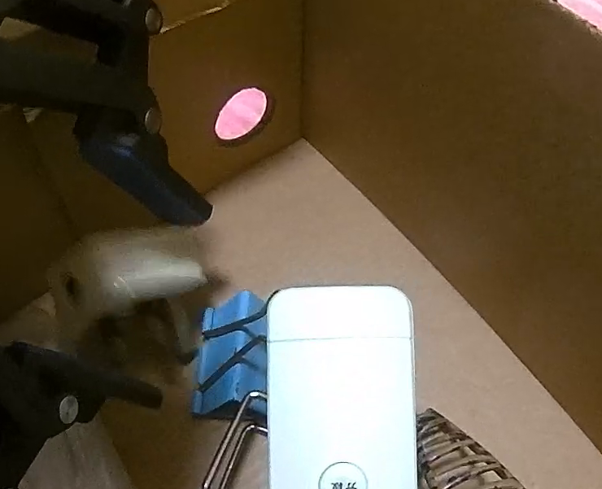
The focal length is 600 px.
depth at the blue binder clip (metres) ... 0.200
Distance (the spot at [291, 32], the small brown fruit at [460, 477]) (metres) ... No small brown fruit in this image.
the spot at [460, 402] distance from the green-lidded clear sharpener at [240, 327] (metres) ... Not visible.
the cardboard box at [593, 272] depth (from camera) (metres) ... 0.154
